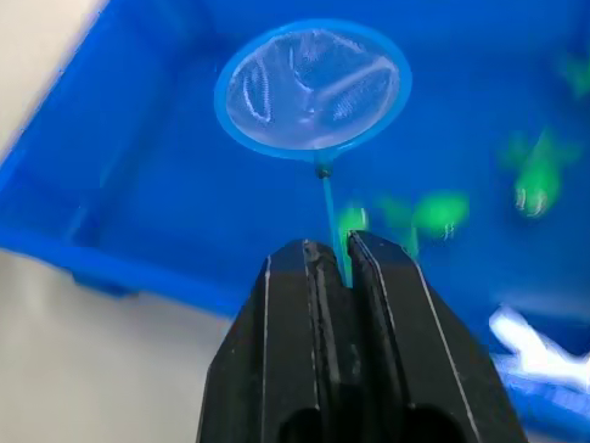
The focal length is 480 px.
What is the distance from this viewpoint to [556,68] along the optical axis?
0.236 m

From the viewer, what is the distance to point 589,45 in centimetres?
23.0

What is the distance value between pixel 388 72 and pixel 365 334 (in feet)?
0.430

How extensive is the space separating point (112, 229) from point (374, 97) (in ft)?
0.617

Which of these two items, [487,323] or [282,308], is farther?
[487,323]

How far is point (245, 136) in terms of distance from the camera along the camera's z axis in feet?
0.615

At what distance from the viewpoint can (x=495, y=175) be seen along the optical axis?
0.218 meters

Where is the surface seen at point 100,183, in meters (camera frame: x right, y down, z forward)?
(-0.120, -0.024, 0.291)

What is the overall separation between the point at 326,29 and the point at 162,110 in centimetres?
17.6

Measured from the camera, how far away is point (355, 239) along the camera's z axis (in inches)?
3.39

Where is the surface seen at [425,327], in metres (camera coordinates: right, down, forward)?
(0.017, 0.014, 0.063)

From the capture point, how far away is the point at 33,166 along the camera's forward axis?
0.832ft

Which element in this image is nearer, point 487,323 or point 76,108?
point 487,323

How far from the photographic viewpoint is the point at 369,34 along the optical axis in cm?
17.4

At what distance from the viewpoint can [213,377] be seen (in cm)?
6.3

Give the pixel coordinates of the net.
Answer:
(314,87)

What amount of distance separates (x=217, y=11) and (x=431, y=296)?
283 millimetres

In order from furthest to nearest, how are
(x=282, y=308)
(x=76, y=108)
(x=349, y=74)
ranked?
(x=76, y=108), (x=349, y=74), (x=282, y=308)
